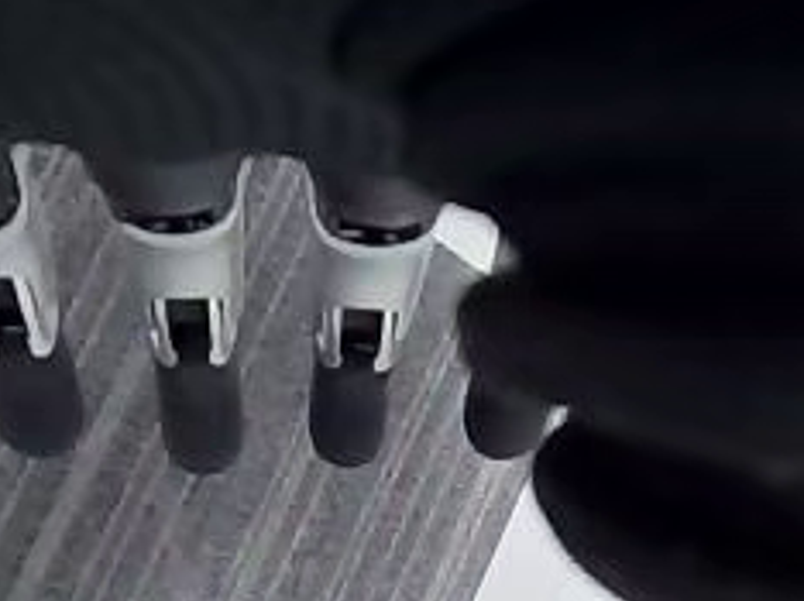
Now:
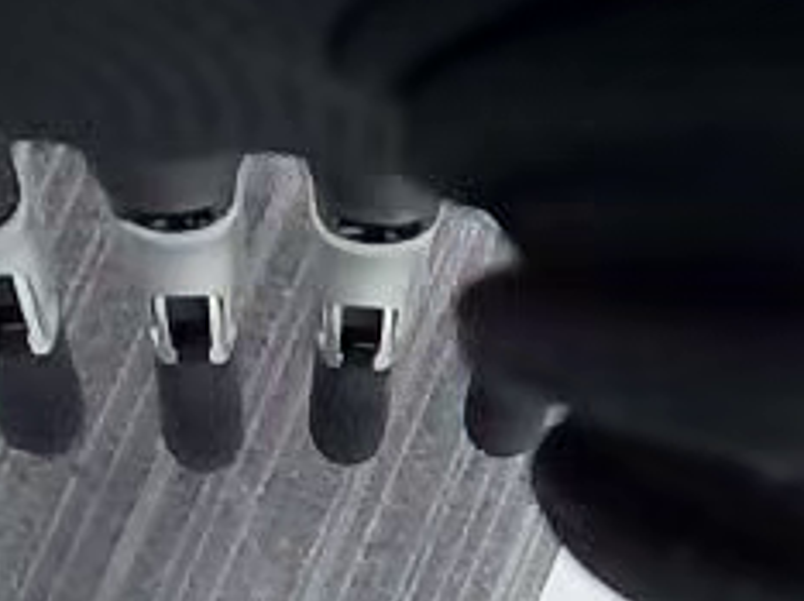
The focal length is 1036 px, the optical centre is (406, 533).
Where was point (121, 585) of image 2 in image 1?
[36, 586]
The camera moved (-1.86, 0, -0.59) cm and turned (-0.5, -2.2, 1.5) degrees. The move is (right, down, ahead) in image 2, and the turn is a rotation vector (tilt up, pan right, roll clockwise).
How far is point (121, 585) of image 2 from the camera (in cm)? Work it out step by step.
Same point in image 1: (36, 586)
Lens distortion: small
Without the rotation = (36, 586) rotated by (0.5, 2.2, -1.5) degrees = (82, 585)
Shift in x = 82 − 121 = -39 px
Pixels from centre = 82 − 406 = -324 px
Depth = (focal length × move right − pixels from centre × move ahead) / shift = (1036 × (-1.86) − (-324) × (-0.59)) / (-39) = (-1926.96 − 191.16) / (-39) = -2118.12 / (-39) = 54.3 cm
